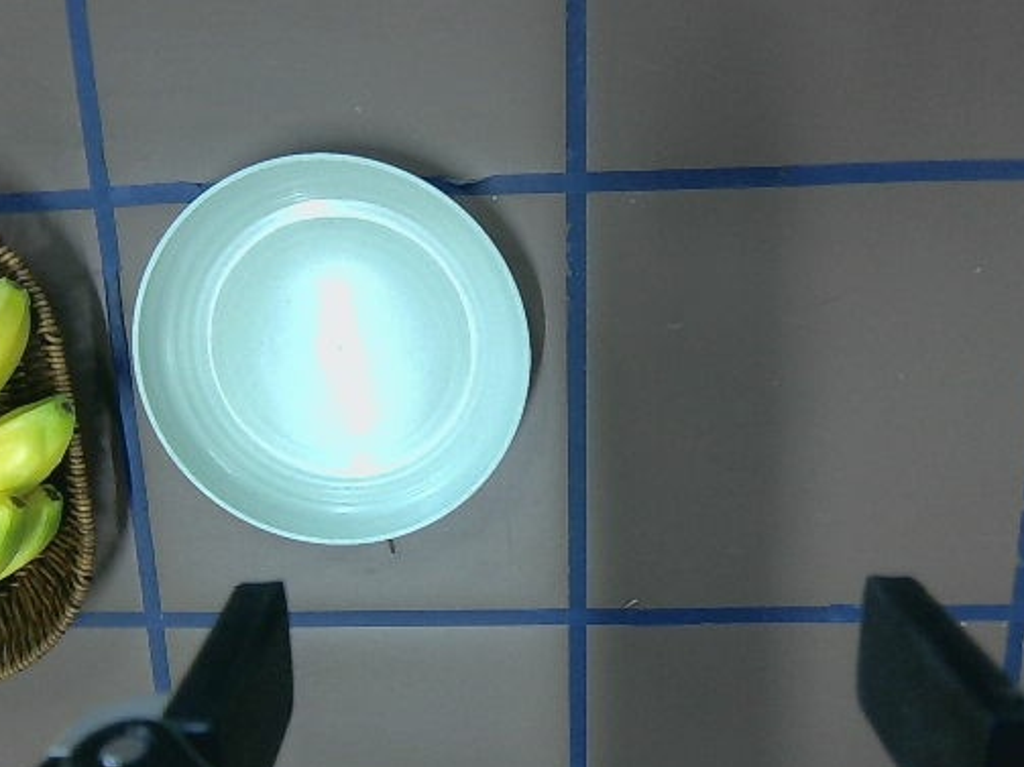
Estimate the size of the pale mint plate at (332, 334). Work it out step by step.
True size ≈ 19.4 cm
Edges: (133, 349), (528, 349)
Size in the image = 528 - 133 = 395 px
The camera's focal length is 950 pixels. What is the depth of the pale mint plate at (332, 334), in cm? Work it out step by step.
Distance = focal length × true size / size in the image = 950 × 19.4 / 395 = 46.7 cm
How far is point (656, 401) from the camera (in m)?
0.492
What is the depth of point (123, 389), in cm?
50.1
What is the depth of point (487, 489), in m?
0.507
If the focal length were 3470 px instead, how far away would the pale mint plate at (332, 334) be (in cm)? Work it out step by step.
Distance = focal length × true size / size in the image = 3470 × 19.4 / 395 = 170.4 cm
